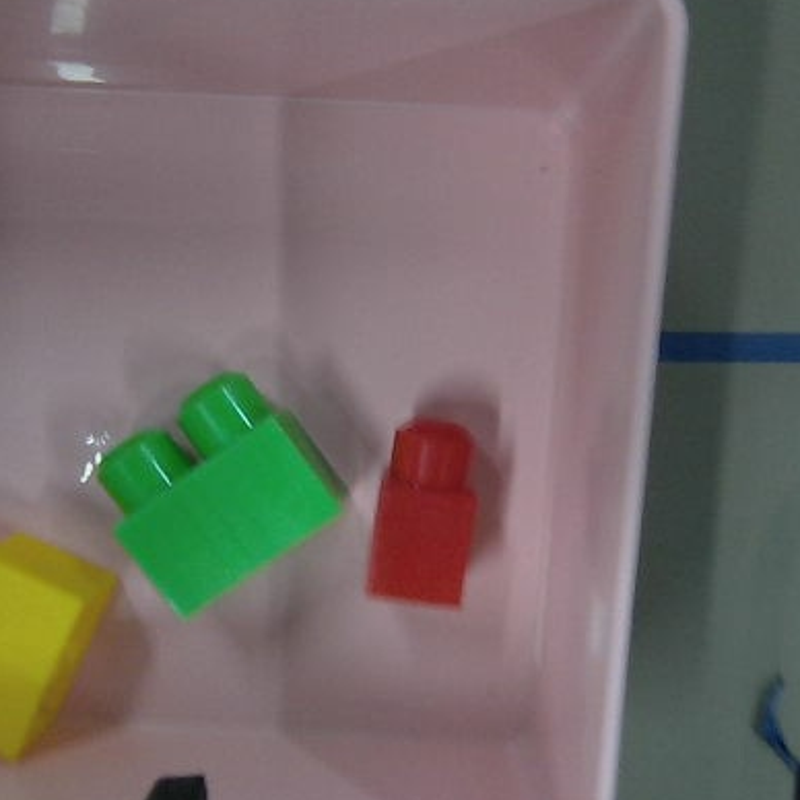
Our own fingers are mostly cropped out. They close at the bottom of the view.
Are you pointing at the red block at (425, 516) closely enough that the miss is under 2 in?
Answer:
Yes
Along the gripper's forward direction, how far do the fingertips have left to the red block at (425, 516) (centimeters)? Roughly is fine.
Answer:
Around 15 cm
